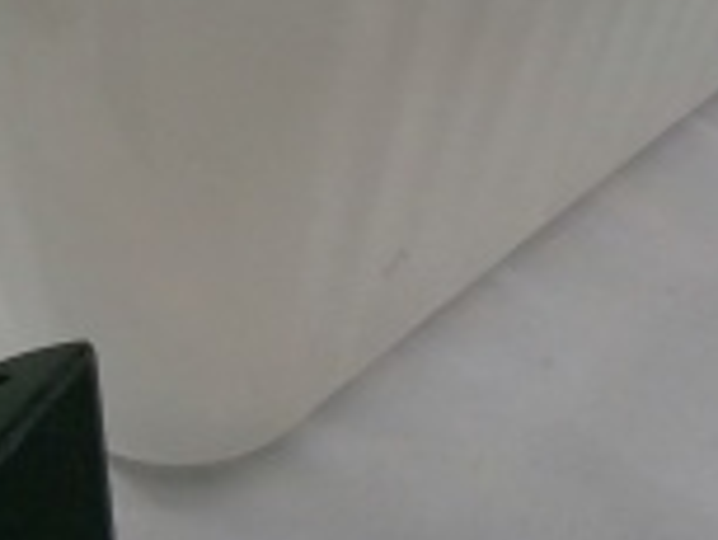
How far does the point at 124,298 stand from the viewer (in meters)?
0.12

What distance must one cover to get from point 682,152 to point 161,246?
161 millimetres

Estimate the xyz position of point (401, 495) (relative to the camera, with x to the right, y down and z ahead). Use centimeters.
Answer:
(0.7, 3.6, 16.1)

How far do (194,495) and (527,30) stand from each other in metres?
0.08

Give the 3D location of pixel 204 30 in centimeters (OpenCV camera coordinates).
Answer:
(-1.3, -2.0, 9.0)

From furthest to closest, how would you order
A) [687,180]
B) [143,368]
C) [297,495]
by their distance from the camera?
1. [687,180]
2. [297,495]
3. [143,368]

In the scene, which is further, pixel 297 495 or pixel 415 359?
pixel 415 359

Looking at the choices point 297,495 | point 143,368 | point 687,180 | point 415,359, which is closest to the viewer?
point 143,368

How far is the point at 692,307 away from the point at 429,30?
114 mm

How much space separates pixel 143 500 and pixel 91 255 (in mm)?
53

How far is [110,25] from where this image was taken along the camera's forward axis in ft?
0.29

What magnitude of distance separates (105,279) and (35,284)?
0.52 inches

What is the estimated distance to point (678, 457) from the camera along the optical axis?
0.17 m

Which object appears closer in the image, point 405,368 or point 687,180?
point 405,368

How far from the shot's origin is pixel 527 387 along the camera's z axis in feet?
0.59

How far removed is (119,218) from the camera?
108 mm

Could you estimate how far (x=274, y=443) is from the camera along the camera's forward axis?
16.4 centimetres

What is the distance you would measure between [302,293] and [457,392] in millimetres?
58

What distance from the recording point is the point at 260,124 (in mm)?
101

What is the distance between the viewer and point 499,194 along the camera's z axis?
165mm

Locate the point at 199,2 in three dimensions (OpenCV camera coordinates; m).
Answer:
(-0.013, -0.022, 0.087)

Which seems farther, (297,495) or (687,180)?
(687,180)

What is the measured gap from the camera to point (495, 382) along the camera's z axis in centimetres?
18.0
